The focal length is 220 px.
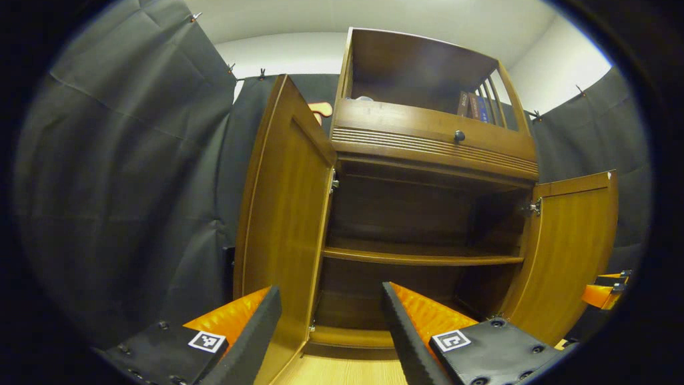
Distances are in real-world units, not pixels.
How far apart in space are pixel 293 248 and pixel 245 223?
133 mm

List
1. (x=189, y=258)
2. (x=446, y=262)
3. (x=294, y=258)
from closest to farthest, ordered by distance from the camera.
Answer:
(x=294, y=258), (x=446, y=262), (x=189, y=258)

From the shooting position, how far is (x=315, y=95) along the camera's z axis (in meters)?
1.06

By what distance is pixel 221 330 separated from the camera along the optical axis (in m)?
0.07

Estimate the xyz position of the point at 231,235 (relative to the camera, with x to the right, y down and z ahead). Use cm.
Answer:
(-57.5, 26.1, 99.3)

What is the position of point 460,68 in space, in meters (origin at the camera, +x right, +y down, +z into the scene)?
(0.494, -0.569, 0.630)

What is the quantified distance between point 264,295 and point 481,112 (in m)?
0.92

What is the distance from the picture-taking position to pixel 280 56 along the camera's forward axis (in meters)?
1.30

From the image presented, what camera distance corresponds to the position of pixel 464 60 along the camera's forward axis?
0.58 meters

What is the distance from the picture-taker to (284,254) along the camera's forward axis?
0.25 meters

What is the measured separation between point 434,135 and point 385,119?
0.400 ft

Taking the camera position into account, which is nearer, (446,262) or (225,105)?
(446,262)

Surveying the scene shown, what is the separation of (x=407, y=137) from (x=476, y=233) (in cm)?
58.2

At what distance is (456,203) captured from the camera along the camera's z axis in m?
0.78

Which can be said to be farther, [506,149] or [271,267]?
[506,149]

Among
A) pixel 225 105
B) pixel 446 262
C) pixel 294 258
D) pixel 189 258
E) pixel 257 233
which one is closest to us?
pixel 257 233

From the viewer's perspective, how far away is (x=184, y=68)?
559mm

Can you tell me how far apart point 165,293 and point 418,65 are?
154.8cm

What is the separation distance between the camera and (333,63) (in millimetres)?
1108

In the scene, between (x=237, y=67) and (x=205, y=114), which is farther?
(x=237, y=67)

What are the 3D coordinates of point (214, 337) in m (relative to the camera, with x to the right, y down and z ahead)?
(-0.053, 0.072, 0.058)

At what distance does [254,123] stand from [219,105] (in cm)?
23.8

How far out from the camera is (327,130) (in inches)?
40.09
